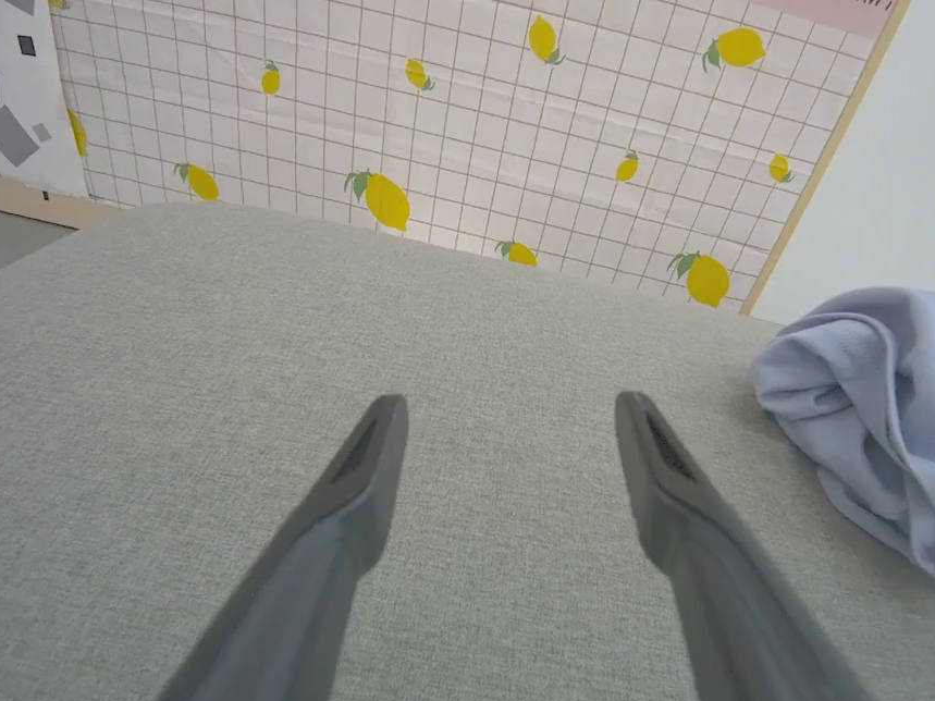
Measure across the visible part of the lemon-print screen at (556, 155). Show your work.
Real size ≈ 127.9 cm
Opposite edges: (89, 155), (832, 155)
Size in the image = 832 - 89 = 743 px
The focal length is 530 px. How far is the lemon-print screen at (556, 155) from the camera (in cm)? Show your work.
Distance = focal length × real size / size in the image = 530 × 127.9 / 743 = 91.2 cm
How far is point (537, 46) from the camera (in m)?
0.780
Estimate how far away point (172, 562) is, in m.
0.182
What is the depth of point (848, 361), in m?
0.248
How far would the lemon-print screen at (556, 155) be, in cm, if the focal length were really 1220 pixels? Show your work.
Distance = focal length × real size / size in the image = 1220 × 127.9 / 743 = 210.0 cm
